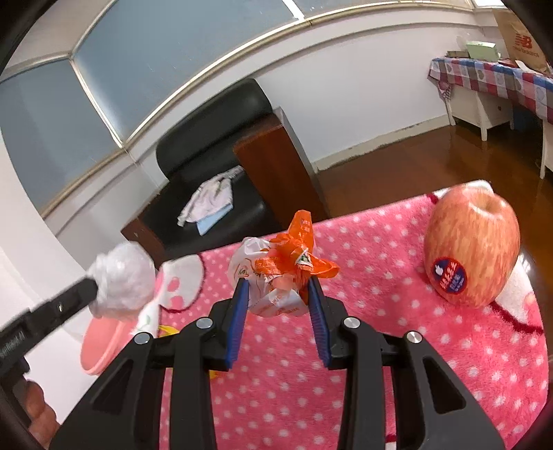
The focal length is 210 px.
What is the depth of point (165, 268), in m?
0.37
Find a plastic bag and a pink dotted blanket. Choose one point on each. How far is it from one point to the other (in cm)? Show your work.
Plastic bag: at (277, 268), depth ~ 11.9 cm
Pink dotted blanket: at (277, 399), depth ~ 12.8 cm
Difference in the image plane ~ 11.2 cm
Depth difference = 12.8 - 11.9 = 0.9 cm
Distance = sqrt(difference in the image plane**2 + depth difference**2) = sqrt(11.2**2 + 0.9**2) = 11.2 cm
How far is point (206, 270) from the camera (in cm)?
29.7
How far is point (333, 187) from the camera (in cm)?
125.9
